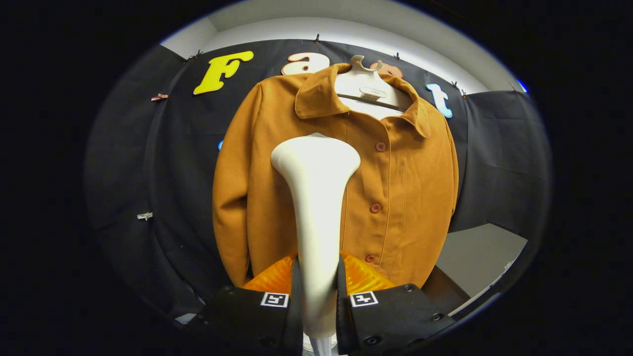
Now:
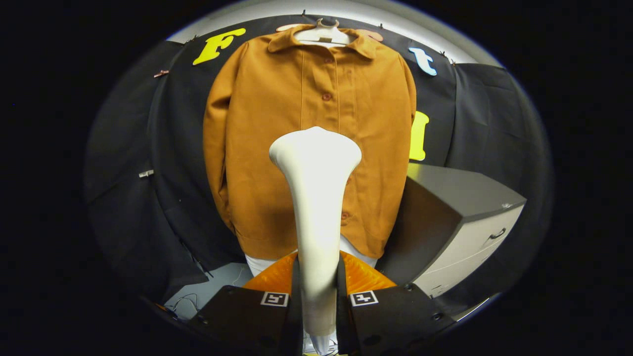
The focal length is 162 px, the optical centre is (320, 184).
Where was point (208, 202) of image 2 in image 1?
[212, 255]
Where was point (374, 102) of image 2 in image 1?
[421, 203]
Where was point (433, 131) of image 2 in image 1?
hidden
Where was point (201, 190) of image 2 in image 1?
[204, 242]
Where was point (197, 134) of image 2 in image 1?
[199, 184]
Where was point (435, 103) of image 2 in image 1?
hidden
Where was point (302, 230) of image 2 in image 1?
on the gripper
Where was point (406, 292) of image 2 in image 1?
on the gripper
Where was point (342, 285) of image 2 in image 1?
on the gripper
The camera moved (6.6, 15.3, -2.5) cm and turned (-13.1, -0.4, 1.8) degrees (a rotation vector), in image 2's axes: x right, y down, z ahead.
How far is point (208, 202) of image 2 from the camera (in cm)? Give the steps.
Same point in image 1: (212, 255)
Lens distortion: too large to triangulate
Depth by eye ≈ 67.3 cm
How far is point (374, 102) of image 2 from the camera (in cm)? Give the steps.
Same point in image 1: (421, 203)
Lens distortion: too large to triangulate
Depth by eye ≈ 24.9 cm
